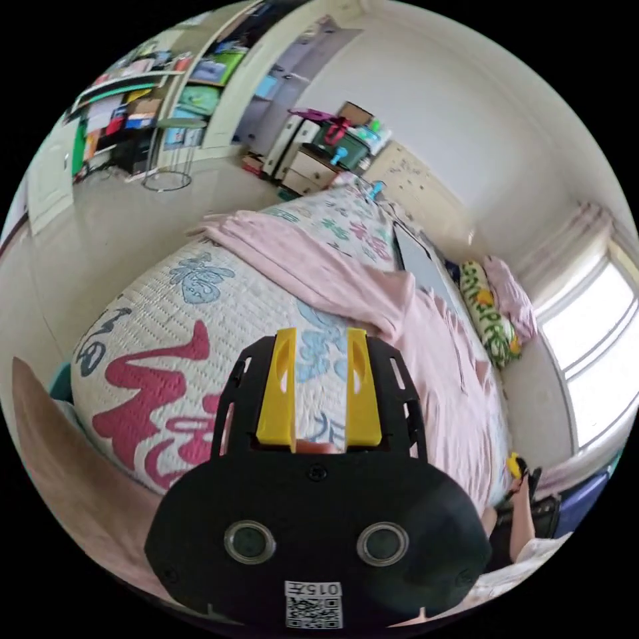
Query: Tell me how far into the scene point [446, 343] sits, measured from the camera.
Result: approximately 784 millimeters
Query: how far away is point [228, 172] from point [165, 278]
Result: approximately 2874 millimeters
Query: Let me know the depth of point [228, 172].
Result: approximately 1923 millimeters
Query: Depth of point [328, 173] from the viewer?
Result: approximately 1887 millimeters
Query: Tell me if point [165, 278] is nearer to the camera than 600 millimeters. (yes/no)
Result: yes
